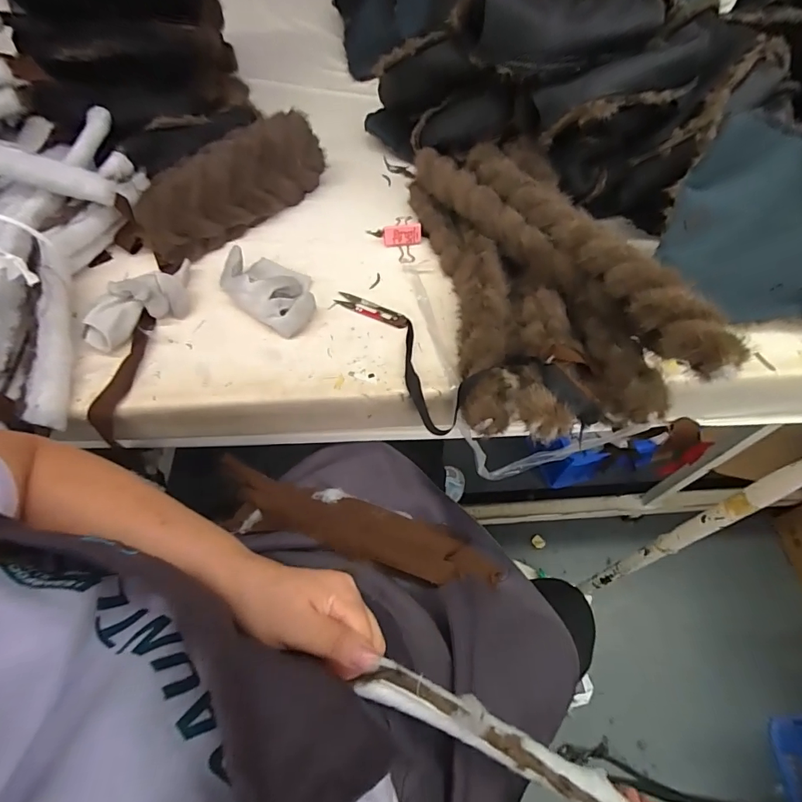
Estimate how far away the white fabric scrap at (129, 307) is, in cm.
53.5
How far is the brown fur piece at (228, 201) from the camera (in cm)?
63.1
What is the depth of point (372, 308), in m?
0.549
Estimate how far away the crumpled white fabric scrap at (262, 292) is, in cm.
54.7
